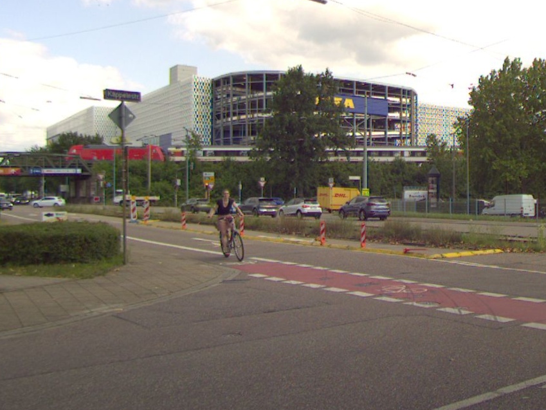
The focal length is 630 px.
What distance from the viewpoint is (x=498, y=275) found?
36.2ft

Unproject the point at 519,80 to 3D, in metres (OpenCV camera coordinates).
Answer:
(25.32, -12.22, 61.62)

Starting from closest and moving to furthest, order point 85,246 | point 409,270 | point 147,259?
point 409,270 < point 85,246 < point 147,259

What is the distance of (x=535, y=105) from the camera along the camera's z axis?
208 feet

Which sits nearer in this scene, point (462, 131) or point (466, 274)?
point (466, 274)

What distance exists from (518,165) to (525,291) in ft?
174

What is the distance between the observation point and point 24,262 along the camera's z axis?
12.9 metres

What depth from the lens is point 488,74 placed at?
60501mm

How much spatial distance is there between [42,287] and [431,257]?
806cm

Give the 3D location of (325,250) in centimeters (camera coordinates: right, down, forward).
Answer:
(138, 113, 1650)

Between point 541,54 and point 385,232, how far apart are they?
48.5m

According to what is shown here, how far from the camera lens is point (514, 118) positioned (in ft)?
193

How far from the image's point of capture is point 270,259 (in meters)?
15.0

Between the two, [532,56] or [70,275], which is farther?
[532,56]

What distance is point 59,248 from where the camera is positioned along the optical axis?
13449 mm

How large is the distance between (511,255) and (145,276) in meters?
8.22

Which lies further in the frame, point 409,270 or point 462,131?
point 462,131

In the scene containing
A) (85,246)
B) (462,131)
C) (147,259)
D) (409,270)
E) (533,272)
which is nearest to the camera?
(533,272)

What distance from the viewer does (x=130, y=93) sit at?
14.3 meters

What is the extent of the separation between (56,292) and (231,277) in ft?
10.8

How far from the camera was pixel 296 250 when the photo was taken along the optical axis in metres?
16.9

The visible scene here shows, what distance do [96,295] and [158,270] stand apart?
2.93m

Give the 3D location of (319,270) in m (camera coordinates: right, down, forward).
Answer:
(0.98, 1.27, 12.89)
